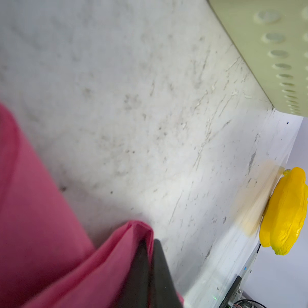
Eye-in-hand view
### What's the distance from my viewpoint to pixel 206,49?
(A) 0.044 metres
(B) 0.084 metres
(B) 0.084 metres

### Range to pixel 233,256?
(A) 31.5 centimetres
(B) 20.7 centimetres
(A) 31.5 centimetres

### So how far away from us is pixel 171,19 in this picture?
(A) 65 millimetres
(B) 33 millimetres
(A) 65 millimetres

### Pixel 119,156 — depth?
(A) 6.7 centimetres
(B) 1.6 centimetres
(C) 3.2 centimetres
(A) 6.7 centimetres

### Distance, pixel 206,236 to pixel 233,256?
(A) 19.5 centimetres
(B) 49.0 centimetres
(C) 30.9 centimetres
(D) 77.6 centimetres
(A) 19.5 centimetres

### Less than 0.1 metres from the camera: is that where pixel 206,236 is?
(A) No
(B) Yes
(A) No

